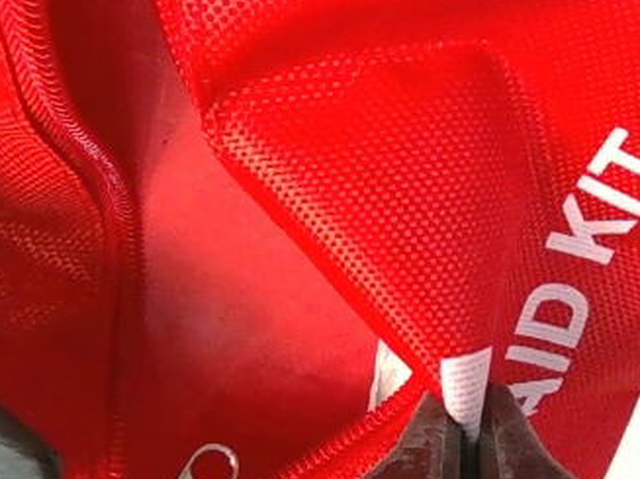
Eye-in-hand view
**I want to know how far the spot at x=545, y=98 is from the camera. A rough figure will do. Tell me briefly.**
I'd say 115 mm.

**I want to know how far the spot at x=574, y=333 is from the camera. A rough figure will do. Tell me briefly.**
I'd say 132 mm.

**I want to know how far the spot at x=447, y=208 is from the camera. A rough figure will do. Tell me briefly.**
I'd say 112 mm.

